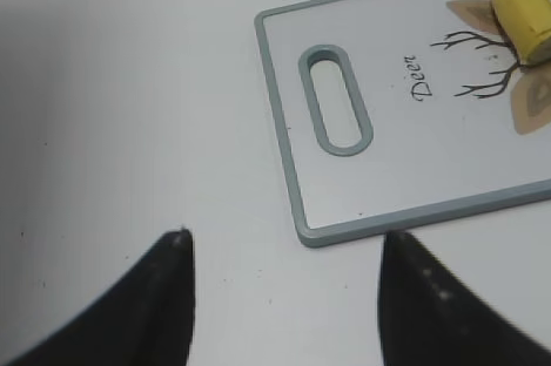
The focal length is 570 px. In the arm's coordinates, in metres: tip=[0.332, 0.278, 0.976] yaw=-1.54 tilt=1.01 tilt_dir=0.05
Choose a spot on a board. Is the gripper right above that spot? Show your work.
Board: pixel (367, 197)
Spot straight below the gripper: below the picture
Error right in the picture ≈ 0.048 m
Error up in the picture ≈ 0.141 m
Picture right, in the arm's axes = (cos(yaw), sin(yaw)) = (cos(-1.54), sin(-1.54)) = (0.031, -1.000)
Picture up, in the arm's axes = (-sin(yaw), cos(yaw)) = (1.000, 0.031)
Move = error right × picture right + error up × picture up = 0.048 × (0.031, -1.000) + 0.141 × (1.000, 0.031) = (0.142, -0.044) m
Goal = tip + move = (0.332, 0.278) + (0.142, -0.044) = (0.474, 0.234) m
Distance to move = √(0.142² + (-0.044)²) = 0.149 m
Lined up (within 0.02 m)? 0.149 ≥ 0.02, so no
